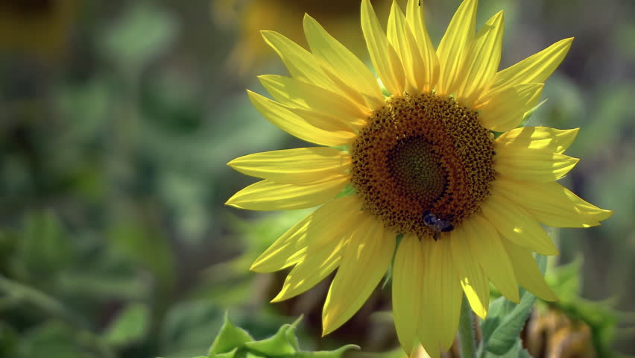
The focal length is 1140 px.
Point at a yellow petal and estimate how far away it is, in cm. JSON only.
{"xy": [294, 165], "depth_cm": 46.6}
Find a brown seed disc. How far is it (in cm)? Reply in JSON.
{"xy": [422, 162], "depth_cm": 48.3}
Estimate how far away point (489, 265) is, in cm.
45.2
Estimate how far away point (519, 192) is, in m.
0.456
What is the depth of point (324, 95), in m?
0.463
